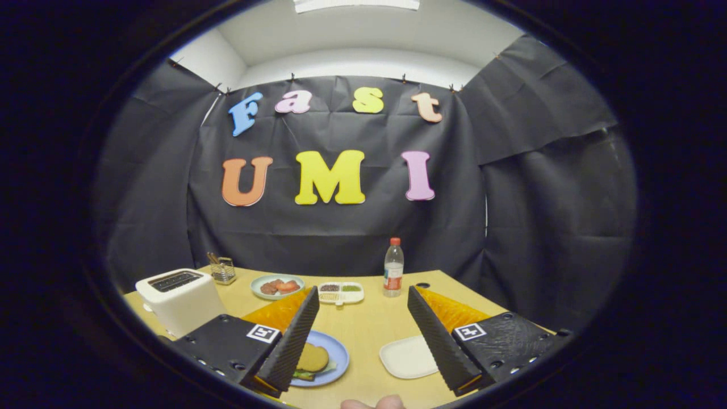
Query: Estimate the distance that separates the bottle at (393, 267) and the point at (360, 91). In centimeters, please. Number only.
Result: 115.5
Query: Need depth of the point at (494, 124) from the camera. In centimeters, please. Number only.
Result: 75.8
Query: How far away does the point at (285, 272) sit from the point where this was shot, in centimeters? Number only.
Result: 82.3
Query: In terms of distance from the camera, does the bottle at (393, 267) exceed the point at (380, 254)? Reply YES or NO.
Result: NO
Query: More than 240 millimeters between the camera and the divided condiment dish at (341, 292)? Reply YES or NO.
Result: YES
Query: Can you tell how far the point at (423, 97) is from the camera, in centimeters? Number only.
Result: 100.3
